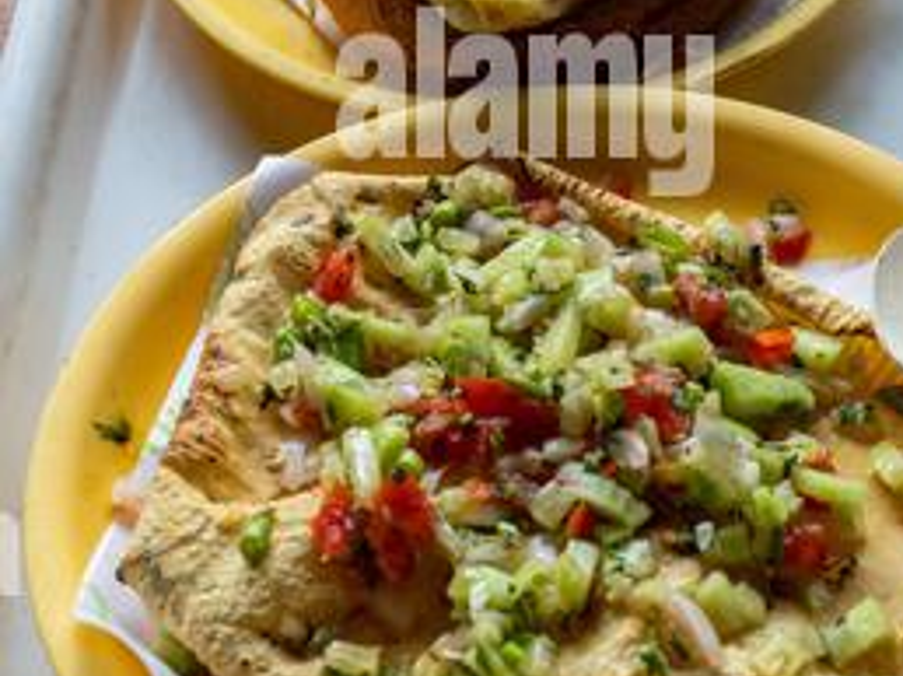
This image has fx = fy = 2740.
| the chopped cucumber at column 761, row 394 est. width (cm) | 1.0 |
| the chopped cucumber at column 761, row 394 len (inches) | 0.8 |
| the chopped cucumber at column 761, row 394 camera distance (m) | 0.539 |
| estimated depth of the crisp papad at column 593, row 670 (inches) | 19.5 |
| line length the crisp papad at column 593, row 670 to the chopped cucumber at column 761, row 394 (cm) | 7.2 |
